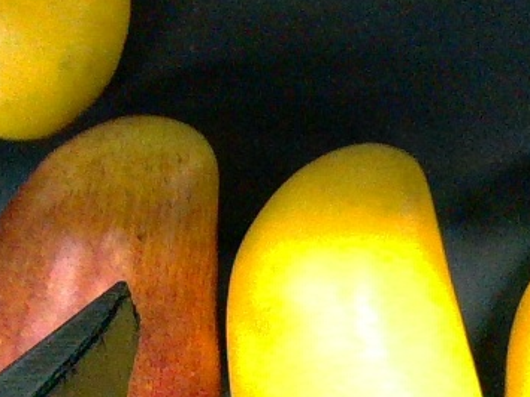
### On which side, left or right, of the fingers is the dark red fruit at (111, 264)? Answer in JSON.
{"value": "left"}

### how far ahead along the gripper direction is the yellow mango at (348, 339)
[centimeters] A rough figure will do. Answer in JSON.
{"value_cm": 2}

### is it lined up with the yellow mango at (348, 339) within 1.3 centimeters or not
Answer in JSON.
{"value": false}

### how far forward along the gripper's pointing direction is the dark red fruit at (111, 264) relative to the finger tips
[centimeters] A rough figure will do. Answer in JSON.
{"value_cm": 3}

